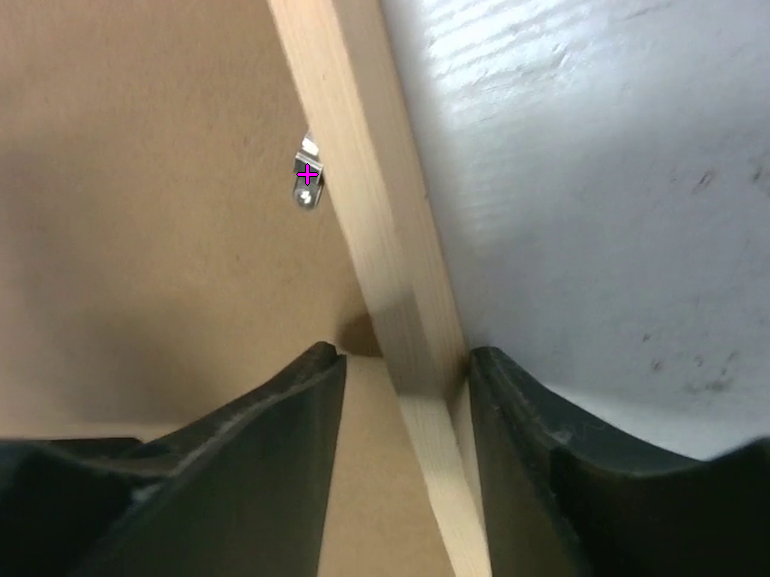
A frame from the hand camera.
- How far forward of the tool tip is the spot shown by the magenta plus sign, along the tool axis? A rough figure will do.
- About 1 inch
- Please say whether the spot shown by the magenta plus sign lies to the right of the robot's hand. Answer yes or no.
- No
